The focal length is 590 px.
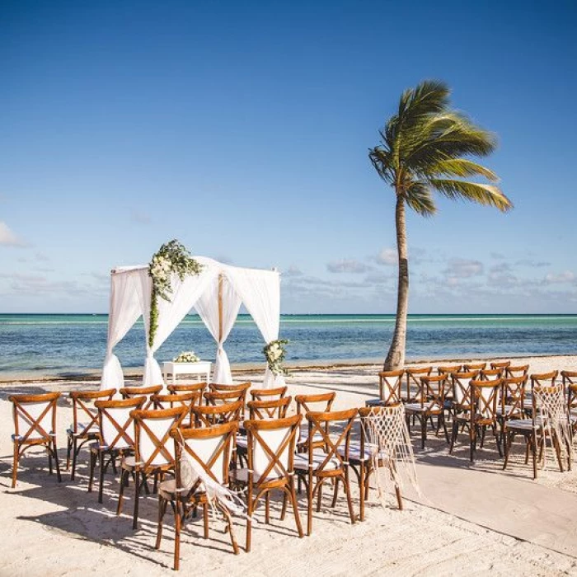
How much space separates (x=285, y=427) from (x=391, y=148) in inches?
435

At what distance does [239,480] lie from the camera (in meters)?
5.06

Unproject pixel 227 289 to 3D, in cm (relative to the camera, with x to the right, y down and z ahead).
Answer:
(-130, 3, 1261)

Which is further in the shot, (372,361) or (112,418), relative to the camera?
(372,361)

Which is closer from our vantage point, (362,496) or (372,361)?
(362,496)

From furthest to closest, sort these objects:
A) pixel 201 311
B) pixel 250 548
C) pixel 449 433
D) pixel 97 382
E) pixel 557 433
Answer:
1. pixel 97 382
2. pixel 201 311
3. pixel 449 433
4. pixel 557 433
5. pixel 250 548

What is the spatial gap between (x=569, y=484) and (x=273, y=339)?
6.30 meters

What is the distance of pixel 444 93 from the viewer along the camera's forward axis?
1425cm

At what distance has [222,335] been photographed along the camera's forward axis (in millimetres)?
12531

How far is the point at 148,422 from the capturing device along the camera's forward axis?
17.3 ft

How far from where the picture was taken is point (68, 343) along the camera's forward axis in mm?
41875

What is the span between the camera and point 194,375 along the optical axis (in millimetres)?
20422

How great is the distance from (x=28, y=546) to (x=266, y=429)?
2.09m

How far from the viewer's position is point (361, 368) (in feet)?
71.3

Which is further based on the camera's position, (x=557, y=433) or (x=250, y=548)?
(x=557, y=433)

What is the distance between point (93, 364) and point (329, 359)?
12297 mm

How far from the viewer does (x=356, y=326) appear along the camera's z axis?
7619 cm

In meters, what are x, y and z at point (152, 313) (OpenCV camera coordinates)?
(-2.41, 0.45, 10.43)

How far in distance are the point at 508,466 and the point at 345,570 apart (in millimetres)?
3751

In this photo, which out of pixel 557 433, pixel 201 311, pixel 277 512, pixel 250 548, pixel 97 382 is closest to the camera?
pixel 250 548

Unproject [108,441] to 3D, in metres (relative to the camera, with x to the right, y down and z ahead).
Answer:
(-1.93, 1.63, 6.28)

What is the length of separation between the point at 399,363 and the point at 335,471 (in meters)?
9.49

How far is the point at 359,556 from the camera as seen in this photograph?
446 cm
